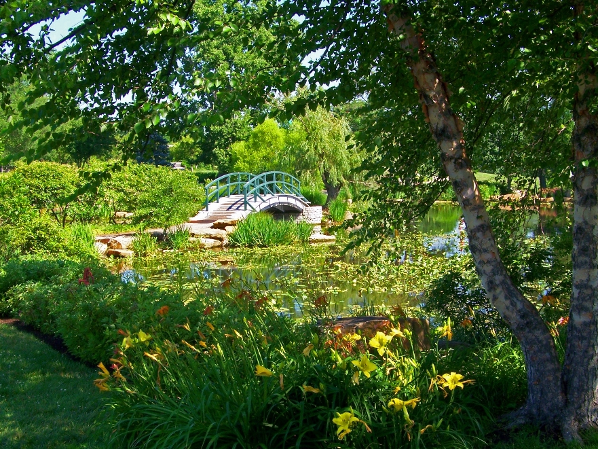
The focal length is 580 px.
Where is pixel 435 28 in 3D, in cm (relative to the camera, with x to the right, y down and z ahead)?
(95, -137, 408)

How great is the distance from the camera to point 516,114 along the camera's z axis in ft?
16.4

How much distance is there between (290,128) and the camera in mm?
28825

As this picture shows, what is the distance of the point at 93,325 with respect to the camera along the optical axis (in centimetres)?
556

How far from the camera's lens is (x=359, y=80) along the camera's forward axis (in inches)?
163

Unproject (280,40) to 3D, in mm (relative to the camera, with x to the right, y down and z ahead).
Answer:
(-130, -1299, 4104)

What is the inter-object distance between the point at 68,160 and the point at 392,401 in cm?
4567

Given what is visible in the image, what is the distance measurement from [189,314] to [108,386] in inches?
55.9

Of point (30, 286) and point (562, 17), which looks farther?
point (30, 286)

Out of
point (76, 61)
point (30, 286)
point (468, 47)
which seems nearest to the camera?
point (76, 61)

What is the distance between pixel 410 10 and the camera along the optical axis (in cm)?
368

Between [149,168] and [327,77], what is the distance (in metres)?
13.8

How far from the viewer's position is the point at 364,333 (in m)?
3.91

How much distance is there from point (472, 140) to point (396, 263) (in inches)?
282

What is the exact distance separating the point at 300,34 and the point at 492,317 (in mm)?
3282

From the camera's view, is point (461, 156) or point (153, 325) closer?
point (461, 156)

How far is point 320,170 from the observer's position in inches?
973

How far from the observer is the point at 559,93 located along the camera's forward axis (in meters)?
3.92

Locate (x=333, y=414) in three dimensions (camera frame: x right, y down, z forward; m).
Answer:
(0.18, 1.00, 3.07)

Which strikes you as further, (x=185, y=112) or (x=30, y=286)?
(x=30, y=286)

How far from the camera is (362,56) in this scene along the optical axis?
3932 millimetres

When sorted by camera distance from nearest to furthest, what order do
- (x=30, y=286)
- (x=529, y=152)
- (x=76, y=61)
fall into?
(x=76, y=61) → (x=529, y=152) → (x=30, y=286)

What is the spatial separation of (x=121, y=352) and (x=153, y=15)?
6.27 ft
